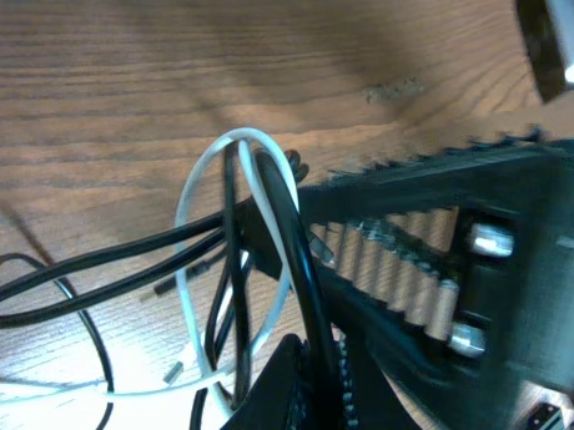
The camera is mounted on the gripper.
[request] Say the depth of the surface at (120, 145). (in millimeters) Digits only.
[reply] 289
[request] Find the depth of the surface at (564, 272). (in millimeters) Digits only.
[reply] 68
[request] Between the surface at (44, 142) and the surface at (464, 308), which is at greater depth?
[reply] surface at (44, 142)
[request] So how far away from us is the surface at (33, 246) in this picture, in millimeters? Digits only.
[reply] 267
[request] distance from camera to the surface at (468, 391), in millimeters? Digits only.
[reply] 78
[request] What's the camera's distance to the surface at (448, 388), in millimeters? Digits only.
[reply] 80
